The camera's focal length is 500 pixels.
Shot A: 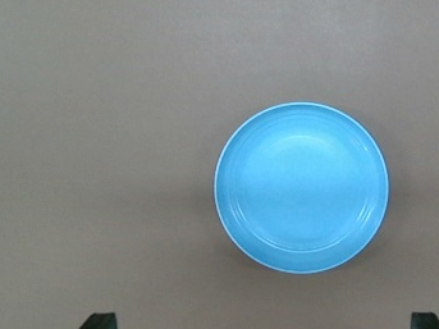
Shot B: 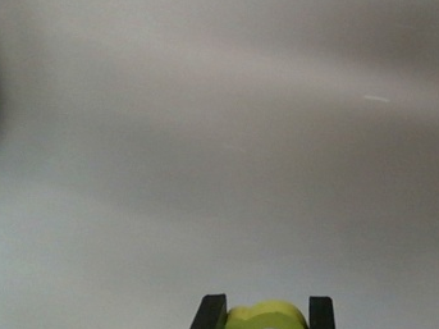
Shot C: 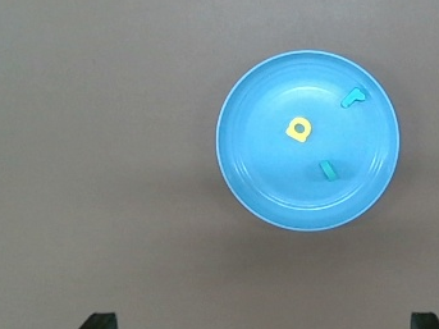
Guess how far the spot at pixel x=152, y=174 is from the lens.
approx. 58.8 centimeters
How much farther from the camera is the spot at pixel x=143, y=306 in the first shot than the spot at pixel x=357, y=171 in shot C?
9.7 centimeters
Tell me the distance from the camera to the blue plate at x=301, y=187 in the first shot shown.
approx. 57.5 centimeters
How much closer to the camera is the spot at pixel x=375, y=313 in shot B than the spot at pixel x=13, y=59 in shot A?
37.2 centimeters
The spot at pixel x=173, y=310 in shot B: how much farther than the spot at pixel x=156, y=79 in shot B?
approx. 6.4 centimeters
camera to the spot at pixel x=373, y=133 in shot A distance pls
approx. 55.9 centimeters
